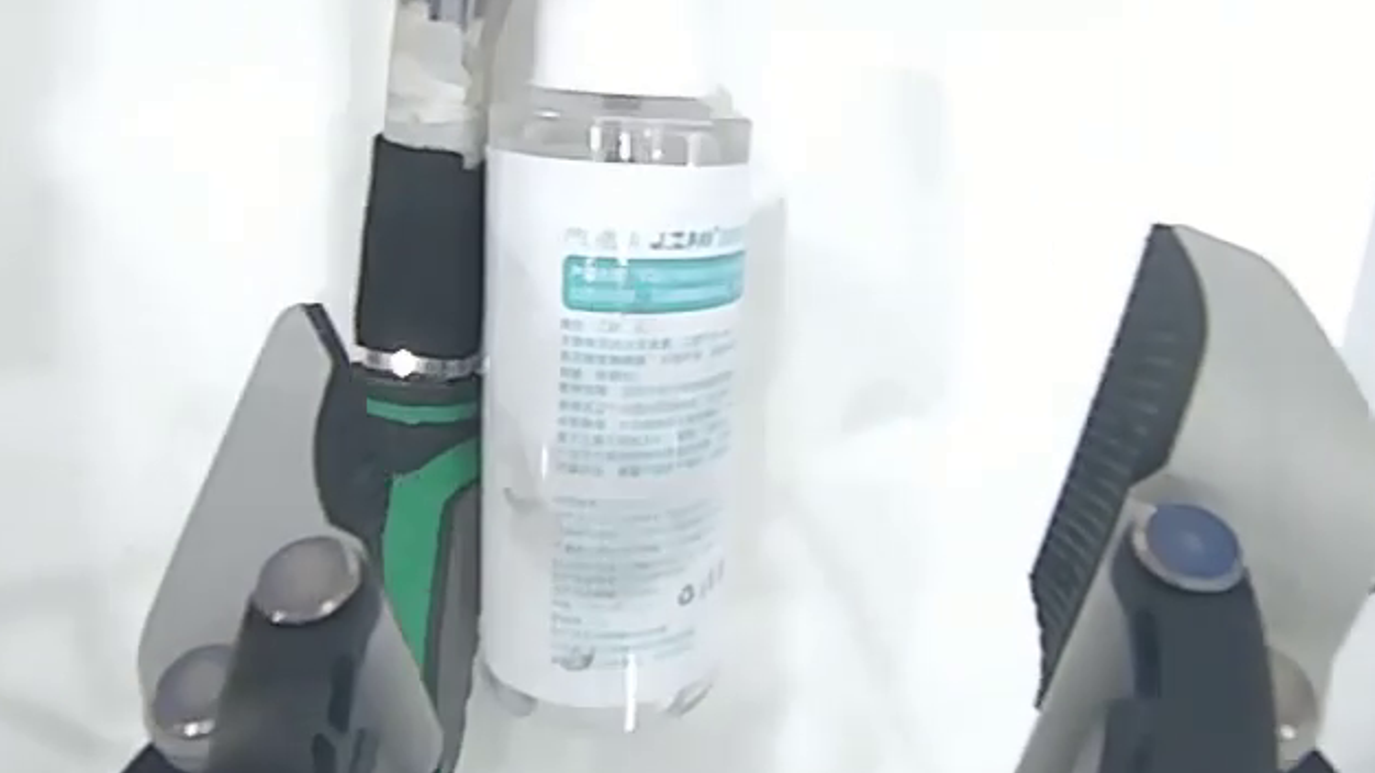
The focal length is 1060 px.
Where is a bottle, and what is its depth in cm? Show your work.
Location: (616, 172)
Opposite edges: (488, 250), (743, 254)
Span in the image = sqrt((743 - 488)**2 + (254 - 250)**2) = 255 px
Real span ~ 3.8 cm
Depth = focal length * real span / span in the image = 1060 * 3.8 / 255 = 15.8 cm
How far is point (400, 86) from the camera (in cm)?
15.9
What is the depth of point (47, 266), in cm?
17.5
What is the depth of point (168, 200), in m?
0.175
